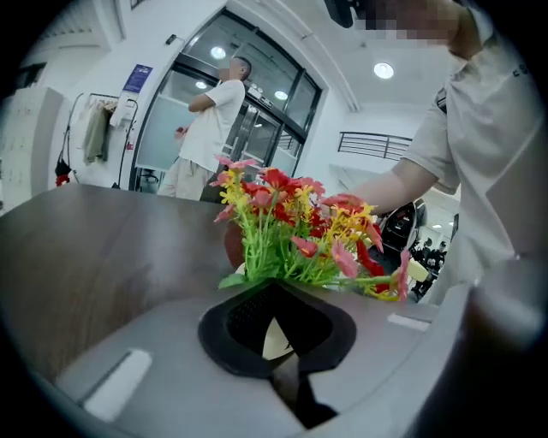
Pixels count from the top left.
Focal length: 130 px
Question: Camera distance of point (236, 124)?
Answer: 2.10 meters

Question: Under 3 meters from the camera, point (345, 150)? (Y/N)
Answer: N

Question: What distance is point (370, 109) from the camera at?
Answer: 2.94 meters

